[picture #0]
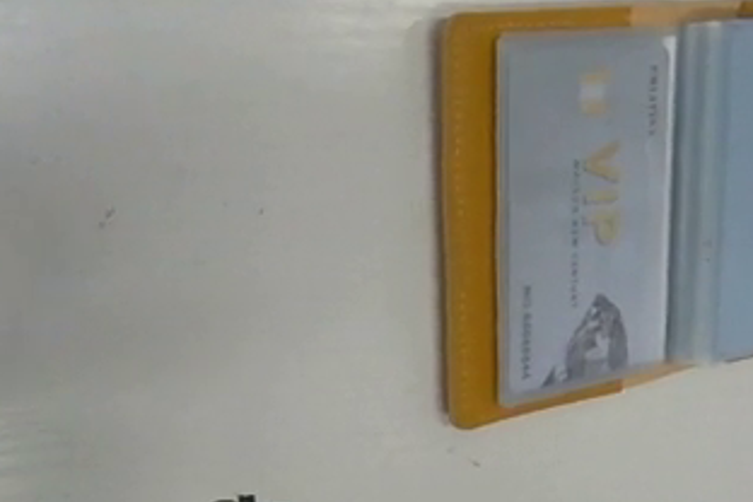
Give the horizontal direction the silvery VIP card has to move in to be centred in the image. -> Left
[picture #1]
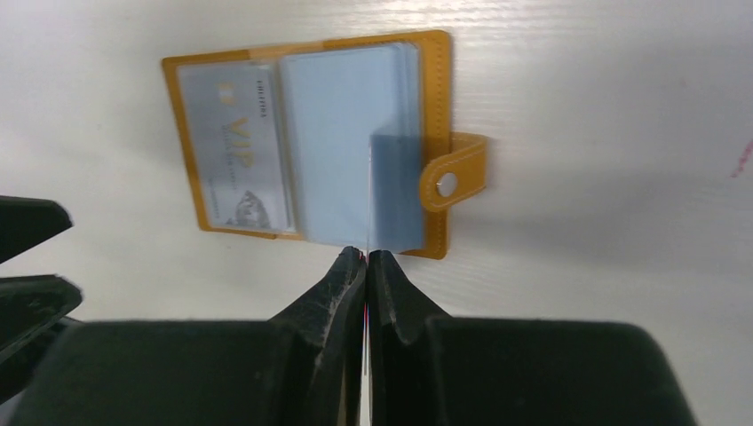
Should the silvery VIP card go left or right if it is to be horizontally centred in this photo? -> Right
